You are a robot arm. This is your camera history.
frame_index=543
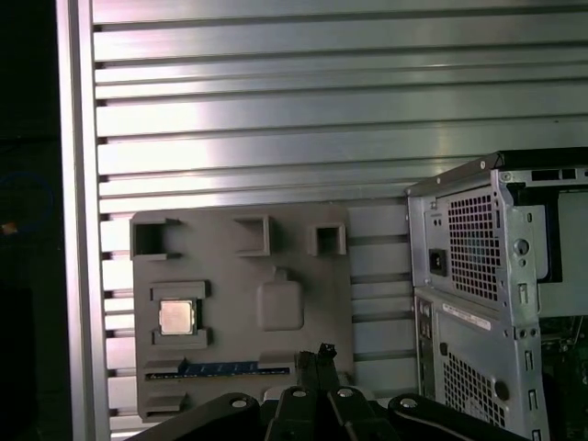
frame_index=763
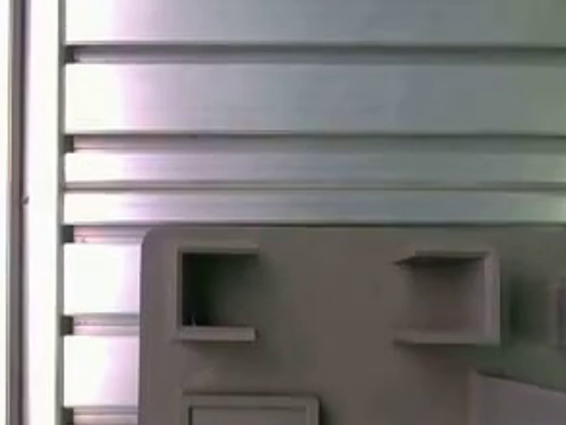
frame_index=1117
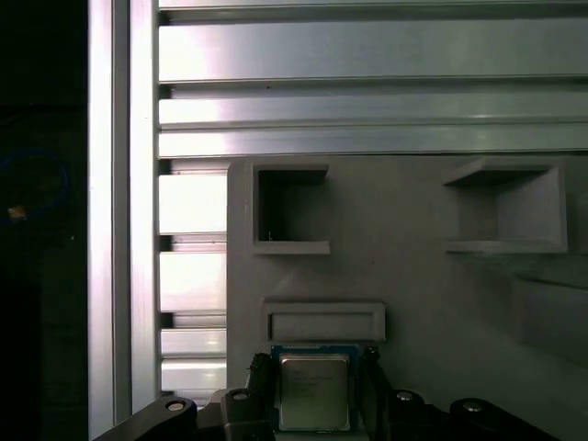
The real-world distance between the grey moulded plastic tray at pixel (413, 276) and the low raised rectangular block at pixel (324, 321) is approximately 50 millimeters.
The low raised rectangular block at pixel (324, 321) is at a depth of 169 millimeters.
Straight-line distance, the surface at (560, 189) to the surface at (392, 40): 110 millimeters.
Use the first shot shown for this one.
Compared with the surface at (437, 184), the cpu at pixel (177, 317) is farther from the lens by 56 millimeters.
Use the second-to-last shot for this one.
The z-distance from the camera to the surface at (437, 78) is 355 millimeters.
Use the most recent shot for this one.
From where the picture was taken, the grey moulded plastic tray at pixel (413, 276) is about 179 millimeters away.
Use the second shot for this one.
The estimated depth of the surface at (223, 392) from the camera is 322 millimeters.
